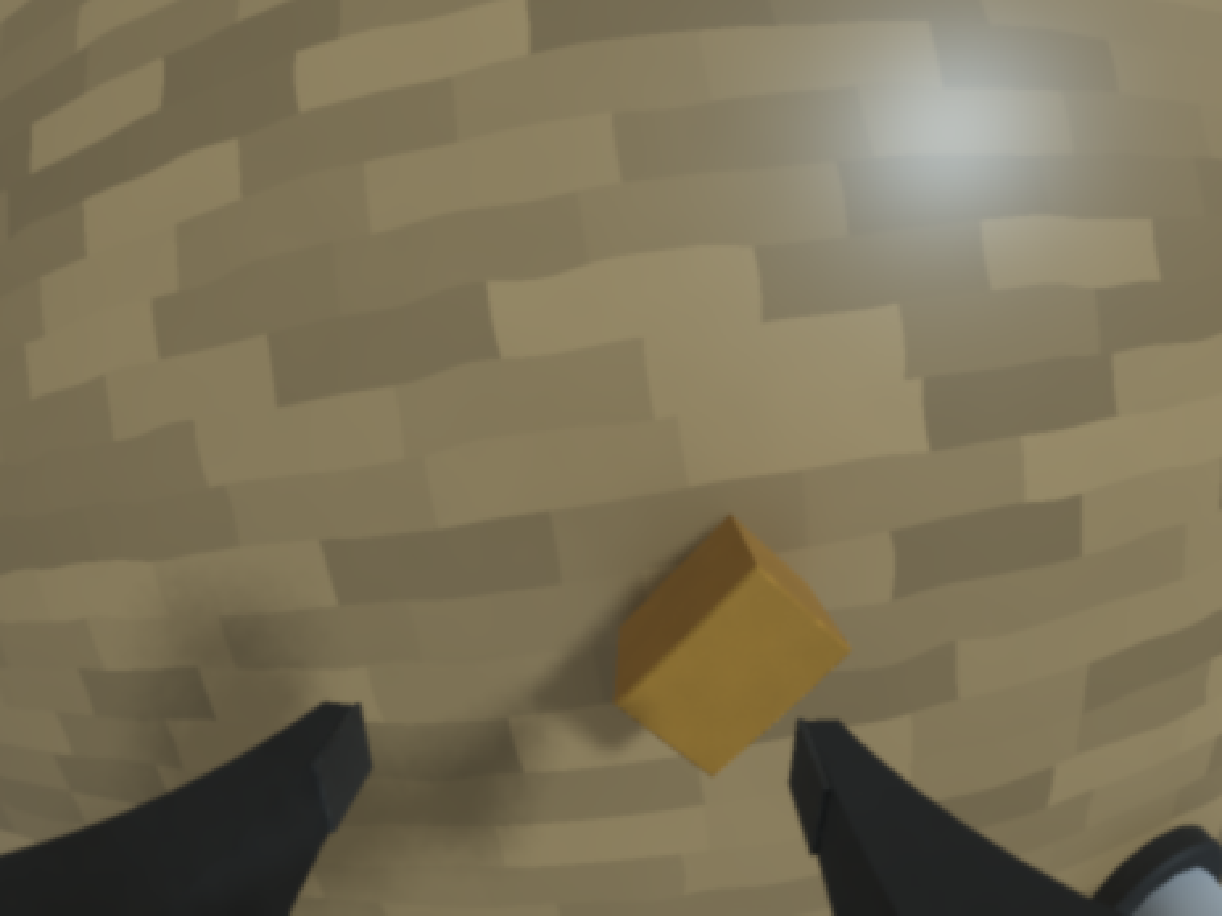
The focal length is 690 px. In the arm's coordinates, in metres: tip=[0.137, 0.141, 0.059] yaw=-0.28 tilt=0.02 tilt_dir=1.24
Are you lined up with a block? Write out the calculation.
Block: pixel (724, 648)
Where the gripper would land: (604, 562)
Offset right in the image ≈ 0.031 m
Offset up in the image ≈ -0.005 m
Image right, in the arm's axes = (cos(yaw), sin(yaw)) = (cos(-0.28), sin(-0.28)) = (0.961, -0.276)
Image up, in the arm's axes = (-sin(yaw), cos(yaw)) = (0.276, 0.961)
Move = offset right × image right + offset up × image up = 0.031 × (0.961, -0.276) + (-0.005) × (0.276, 0.961) = (0.028, -0.013) m
Goal = tip + move = (0.137, 0.141) + (0.028, -0.013) = (0.165, 0.128) m
Length of the move = √(0.028² + (-0.013)²) = 0.031 m
Lined up (within 0.02 m)? 0.031 ≥ 0.02, so no
